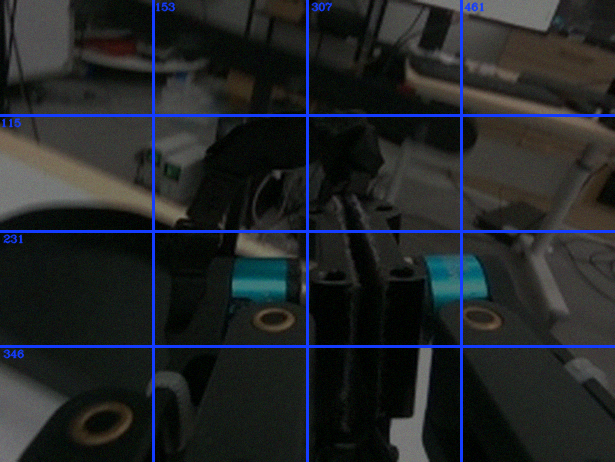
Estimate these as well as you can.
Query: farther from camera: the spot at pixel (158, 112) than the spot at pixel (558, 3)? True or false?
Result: True.
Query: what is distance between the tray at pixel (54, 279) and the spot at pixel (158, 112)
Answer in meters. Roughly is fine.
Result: Around 2.3 metres.
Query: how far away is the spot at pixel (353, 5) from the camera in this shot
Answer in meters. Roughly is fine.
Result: Estimated at 3.0 metres.
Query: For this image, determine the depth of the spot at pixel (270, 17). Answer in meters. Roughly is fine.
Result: Its depth is about 3.1 metres.
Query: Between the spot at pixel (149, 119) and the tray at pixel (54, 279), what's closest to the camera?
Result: The tray at pixel (54, 279) is nearer.
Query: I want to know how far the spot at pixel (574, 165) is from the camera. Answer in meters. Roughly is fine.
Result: Its depth is about 1.7 metres.
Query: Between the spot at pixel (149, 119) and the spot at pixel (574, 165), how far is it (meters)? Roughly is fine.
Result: It's about 1.8 metres.
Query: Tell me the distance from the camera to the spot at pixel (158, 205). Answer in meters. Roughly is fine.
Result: The depth is 0.5 metres.
